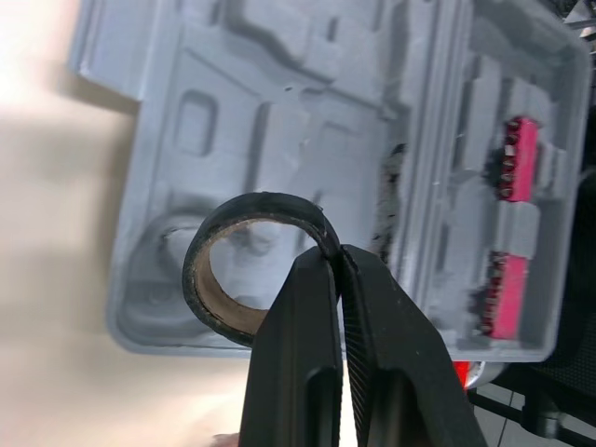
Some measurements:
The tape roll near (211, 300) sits 10.2 centimetres from the camera.
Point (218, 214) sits 8.2 centimetres from the camera.
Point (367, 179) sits 16.5 centimetres from the camera.
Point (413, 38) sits 17.4 centimetres from the camera.
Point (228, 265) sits 13.9 centimetres from the camera.
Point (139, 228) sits 11.8 centimetres from the camera.
